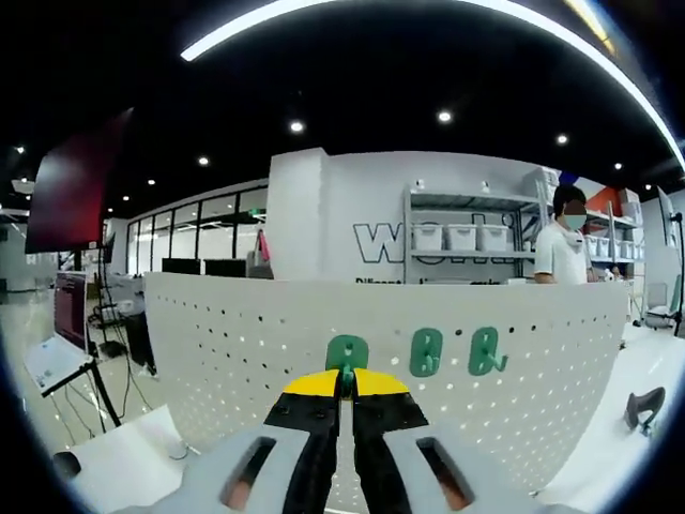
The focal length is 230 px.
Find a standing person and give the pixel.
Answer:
(560, 253)

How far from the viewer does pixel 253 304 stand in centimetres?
20.4

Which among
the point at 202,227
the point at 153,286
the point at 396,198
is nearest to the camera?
the point at 153,286

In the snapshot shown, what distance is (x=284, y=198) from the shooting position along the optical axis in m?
2.523

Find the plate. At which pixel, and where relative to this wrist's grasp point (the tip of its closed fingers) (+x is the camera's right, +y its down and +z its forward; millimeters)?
(214, 343), offset (-165, 36, 93)

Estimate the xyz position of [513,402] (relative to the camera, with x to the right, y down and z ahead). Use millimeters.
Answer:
(163, 135, 145)

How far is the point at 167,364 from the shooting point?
253 millimetres

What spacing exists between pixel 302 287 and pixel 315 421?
13.7 cm

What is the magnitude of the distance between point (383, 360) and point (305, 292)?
8.8cm

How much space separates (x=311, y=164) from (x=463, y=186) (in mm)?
1847

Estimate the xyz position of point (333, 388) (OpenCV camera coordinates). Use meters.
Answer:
(-0.005, 0.053, 0.086)

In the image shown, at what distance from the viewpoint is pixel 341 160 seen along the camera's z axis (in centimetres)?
267.2

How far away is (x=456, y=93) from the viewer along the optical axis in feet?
5.581

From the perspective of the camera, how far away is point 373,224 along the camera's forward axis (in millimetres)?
2554

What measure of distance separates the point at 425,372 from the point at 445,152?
2987mm

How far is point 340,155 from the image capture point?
2675mm

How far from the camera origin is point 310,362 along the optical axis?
0.191m

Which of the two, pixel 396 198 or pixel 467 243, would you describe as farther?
pixel 396 198

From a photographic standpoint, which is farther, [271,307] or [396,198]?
[396,198]
